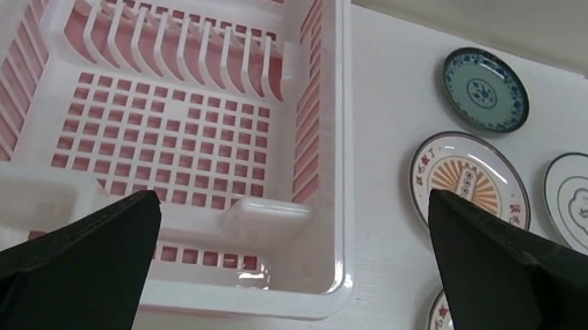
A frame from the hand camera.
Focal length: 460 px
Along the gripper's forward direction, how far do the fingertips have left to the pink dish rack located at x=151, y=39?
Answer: The pink dish rack is 34.7 cm ahead.
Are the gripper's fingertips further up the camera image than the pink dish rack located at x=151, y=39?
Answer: No.
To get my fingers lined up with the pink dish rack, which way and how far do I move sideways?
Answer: Estimate: 17.4 cm to the left.
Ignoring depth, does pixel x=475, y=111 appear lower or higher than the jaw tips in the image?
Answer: Pixel x=475, y=111 is higher in the image.
